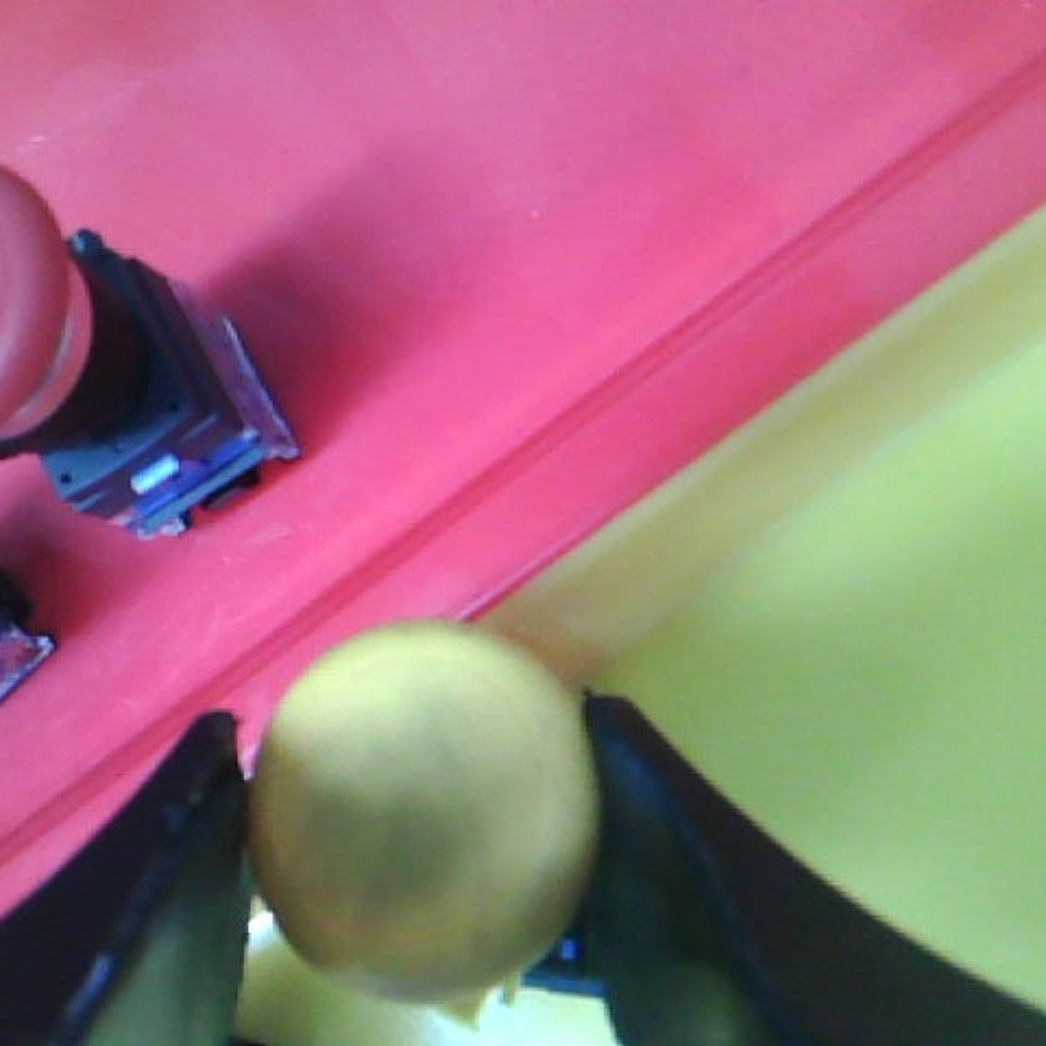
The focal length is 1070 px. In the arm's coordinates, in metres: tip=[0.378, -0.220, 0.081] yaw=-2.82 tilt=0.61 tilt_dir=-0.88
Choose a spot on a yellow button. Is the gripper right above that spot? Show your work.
Yellow button: at (421, 807)
Spot straight below the gripper: (430, 792)
Error right in the image ≈ 0.004 m
Error up in the image ≈ 0.000 m
Image right, in the arm's axes = (cos(yaw), sin(yaw)) = (cos(-2.82), sin(-2.82)) = (-0.949, -0.316)
Image up, in the arm's axes = (-sin(yaw), cos(yaw)) = (0.316, -0.949)
Move = error right × image right + error up × image up = 0.004 × (-0.949, -0.316) + 0.000 × (0.316, -0.949) = (-0.004, -0.001) m
Goal = tip + move = (0.378, -0.220) + (-0.004, -0.001) = (0.374, -0.221) m
Distance to move = √((-0.004)² + (-0.001)²) = 0.004 m
Lined up (within 0.02 m)? 0.004 < 0.02, so yes
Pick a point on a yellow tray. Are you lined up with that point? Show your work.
Yellow tray: at (892, 609)
Spot straight below the gripper: (430, 792)
Error right in the image ≈ 0.058 m
Error up in the image ≈ 0.024 m
Image right, in the arm's axes = (cos(yaw), sin(yaw)) = (cos(-2.82), sin(-2.82)) = (-0.949, -0.316)
Image up, in the arm's axes = (-sin(yaw), cos(yaw)) = (0.316, -0.949)
Move = error right × image right + error up × image up = 0.058 × (-0.949, -0.316) + 0.024 × (0.316, -0.949) = (-0.047, -0.041) m
Goal = tip + move = (0.378, -0.220) + (-0.047, -0.041) = (0.331, -0.261) m
Distance to move = √((-0.047)² + (-0.041)²) = 0.062 m
Lined up (within 0.02 m)? 0.062 ≥ 0.02, so no
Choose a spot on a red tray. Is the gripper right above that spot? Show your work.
Red tray: at (367, 219)
Spot straight below the gripper: (430, 792)
Error right in the image ≈ -0.025 m
Error up in the image ≈ 0.100 m
Image right, in the arm's axes = (cos(yaw), sin(yaw)) = (cos(-2.82), sin(-2.82)) = (-0.949, -0.316)
Image up, in the arm's axes = (-sin(yaw), cos(yaw)) = (0.316, -0.949)
Move = error right × image right + error up × image up = -0.025 × (-0.949, -0.316) + 0.100 × (0.316, -0.949) = (0.055, -0.087) m
Goal = tip + move = (0.378, -0.220) + (0.055, -0.087) = (0.433, -0.307) m
Distance to move = √(0.055² + (-0.087)²) = 0.103 m
Lined up (within 0.02 m)? 0.103 ≥ 0.02, so no
